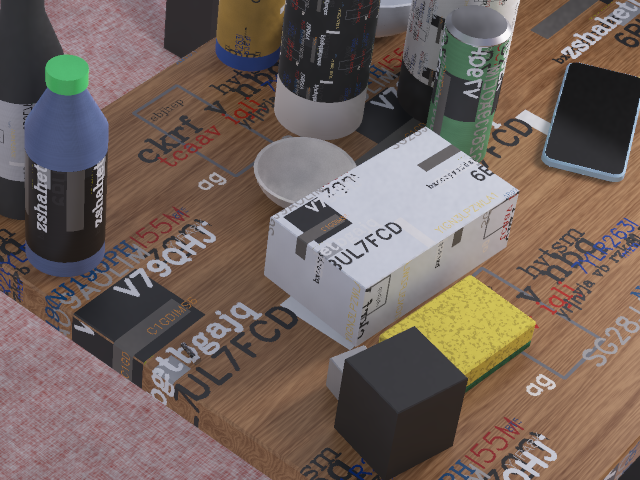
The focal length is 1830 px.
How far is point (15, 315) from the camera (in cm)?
263.4
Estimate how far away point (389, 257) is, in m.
1.345
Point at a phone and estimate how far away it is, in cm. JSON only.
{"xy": [593, 122], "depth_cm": 157.5}
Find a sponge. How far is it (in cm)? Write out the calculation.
Location: (471, 328)
Edge pixels: (433, 299), (488, 375)
Size in pixels = √((488 - 433)² + (375 - 299)²) = 94 px
Actual size ≈ 7.1 cm
Distance from the camera = focal length · actual size / size in pixels = 1830 · 7.1 / 94 = 138.2 cm
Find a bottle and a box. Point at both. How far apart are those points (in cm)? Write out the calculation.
Bottle: pixel (65, 173), depth ≈ 131.2 cm
Box: pixel (399, 403), depth ≈ 122.4 cm
Difference in the image plane ≈ 28.3 cm
Depth difference = 131.2 - 122.4 = 8.8 cm
Distance = √(difference in the image plane² + depth difference²) = √(28.3² + 8.8²) = 29.6 cm
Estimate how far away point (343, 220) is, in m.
1.369
